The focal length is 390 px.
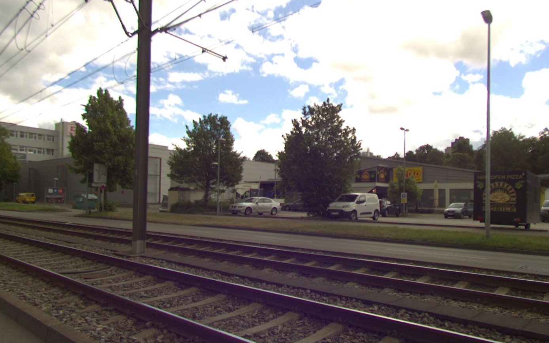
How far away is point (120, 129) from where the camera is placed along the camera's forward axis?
128 feet

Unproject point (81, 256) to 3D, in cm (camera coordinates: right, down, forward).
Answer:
(-465, 198, 952)

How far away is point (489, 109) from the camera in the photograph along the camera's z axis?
1442cm

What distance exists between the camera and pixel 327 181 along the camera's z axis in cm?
2575

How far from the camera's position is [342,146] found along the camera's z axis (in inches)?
1042

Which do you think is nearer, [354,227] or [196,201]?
[354,227]

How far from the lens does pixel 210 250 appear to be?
37.5 ft

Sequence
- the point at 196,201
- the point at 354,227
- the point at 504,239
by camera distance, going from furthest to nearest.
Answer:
the point at 196,201 > the point at 354,227 > the point at 504,239

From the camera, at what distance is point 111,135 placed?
1461 inches

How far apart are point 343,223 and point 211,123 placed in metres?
17.4

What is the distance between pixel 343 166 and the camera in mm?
27310

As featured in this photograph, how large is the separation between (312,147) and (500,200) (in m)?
11.1

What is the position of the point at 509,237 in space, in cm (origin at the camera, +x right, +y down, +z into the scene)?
(872, 239, 1424)

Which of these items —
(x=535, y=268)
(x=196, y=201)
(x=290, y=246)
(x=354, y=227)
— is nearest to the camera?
(x=535, y=268)

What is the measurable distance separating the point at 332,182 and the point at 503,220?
1060cm

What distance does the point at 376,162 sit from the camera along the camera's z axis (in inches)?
2135

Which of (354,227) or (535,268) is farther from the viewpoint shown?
(354,227)

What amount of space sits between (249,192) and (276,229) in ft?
66.5

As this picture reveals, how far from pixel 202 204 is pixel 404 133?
2093 centimetres

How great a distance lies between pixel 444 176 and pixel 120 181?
36.9 meters

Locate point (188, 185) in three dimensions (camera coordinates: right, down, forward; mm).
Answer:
(-8269, 1288, 38243)

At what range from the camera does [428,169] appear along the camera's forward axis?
1939 inches
